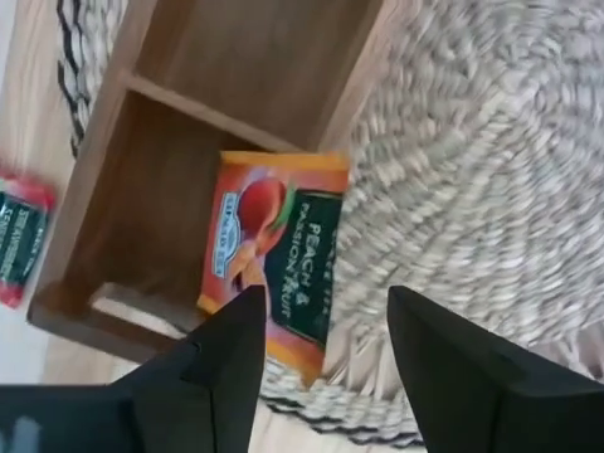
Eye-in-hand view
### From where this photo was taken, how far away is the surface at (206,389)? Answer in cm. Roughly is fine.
About 6 cm.

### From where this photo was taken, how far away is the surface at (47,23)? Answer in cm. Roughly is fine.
About 17 cm.

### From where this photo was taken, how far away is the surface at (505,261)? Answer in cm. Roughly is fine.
About 20 cm.

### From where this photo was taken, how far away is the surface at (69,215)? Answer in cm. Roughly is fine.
About 13 cm.

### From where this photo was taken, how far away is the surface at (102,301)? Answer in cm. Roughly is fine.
About 15 cm.

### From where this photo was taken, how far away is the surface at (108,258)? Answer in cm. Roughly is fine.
About 16 cm.

